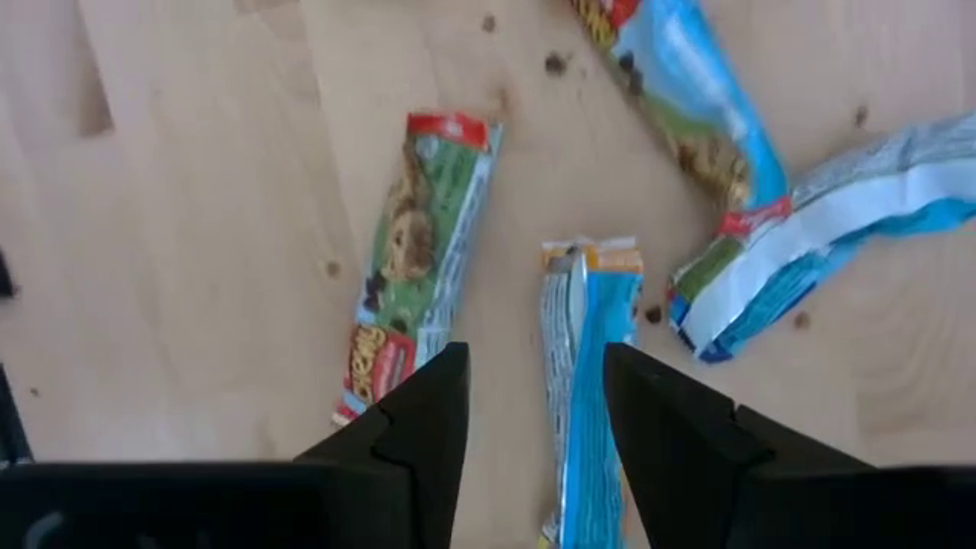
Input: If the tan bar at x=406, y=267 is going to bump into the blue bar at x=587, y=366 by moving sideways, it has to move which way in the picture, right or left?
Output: right
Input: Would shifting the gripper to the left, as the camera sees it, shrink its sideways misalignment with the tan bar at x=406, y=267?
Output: yes
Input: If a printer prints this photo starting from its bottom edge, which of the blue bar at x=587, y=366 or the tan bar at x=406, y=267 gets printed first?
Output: the blue bar
